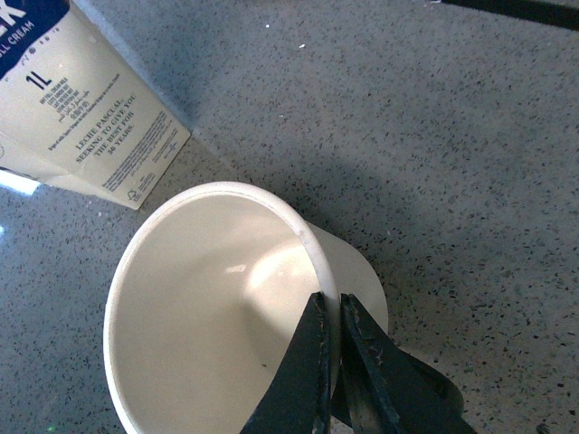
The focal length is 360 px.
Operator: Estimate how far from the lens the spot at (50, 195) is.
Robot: around 301mm
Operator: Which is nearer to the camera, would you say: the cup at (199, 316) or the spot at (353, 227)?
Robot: the cup at (199, 316)
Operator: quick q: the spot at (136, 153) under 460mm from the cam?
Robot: yep
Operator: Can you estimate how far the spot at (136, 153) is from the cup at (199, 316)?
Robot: around 124mm
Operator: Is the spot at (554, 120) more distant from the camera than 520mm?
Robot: nope
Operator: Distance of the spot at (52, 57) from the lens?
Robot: around 167mm
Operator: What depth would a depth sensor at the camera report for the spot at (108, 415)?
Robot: around 219mm
